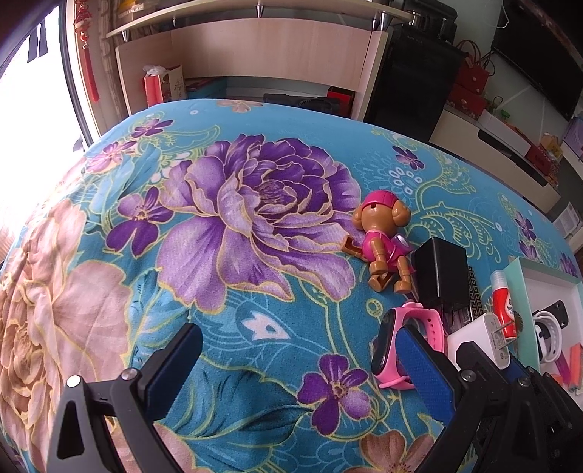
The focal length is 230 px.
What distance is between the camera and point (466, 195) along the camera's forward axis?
242mm

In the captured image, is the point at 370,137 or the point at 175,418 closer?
the point at 175,418

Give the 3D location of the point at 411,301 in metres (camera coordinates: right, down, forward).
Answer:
(0.081, 0.042, 0.137)

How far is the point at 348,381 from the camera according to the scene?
0.115 metres

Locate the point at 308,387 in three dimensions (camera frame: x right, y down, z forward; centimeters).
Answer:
(0.9, 8.6, 11.2)

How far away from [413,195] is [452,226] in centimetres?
5.5

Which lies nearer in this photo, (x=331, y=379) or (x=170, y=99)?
(x=331, y=379)

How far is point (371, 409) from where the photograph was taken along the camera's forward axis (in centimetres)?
10.4

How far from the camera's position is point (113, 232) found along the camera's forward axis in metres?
0.161

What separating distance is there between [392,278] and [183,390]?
0.532ft

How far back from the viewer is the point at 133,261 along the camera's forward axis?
0.150 metres

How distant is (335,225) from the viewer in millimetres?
191

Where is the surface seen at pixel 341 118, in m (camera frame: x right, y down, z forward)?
(0.075, -0.185, 0.321)

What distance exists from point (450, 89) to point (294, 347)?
1.284 m

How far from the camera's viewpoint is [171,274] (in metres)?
0.148

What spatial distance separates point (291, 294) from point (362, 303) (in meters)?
0.050

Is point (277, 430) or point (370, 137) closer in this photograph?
point (277, 430)

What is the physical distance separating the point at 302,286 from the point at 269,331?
0.127 feet

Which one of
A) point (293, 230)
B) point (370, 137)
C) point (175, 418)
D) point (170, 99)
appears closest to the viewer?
point (175, 418)

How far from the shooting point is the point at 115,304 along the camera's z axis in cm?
12.6

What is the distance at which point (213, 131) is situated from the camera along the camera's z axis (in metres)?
0.268

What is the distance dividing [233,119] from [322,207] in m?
0.197

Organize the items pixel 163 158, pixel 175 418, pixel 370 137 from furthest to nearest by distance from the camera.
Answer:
1. pixel 370 137
2. pixel 163 158
3. pixel 175 418
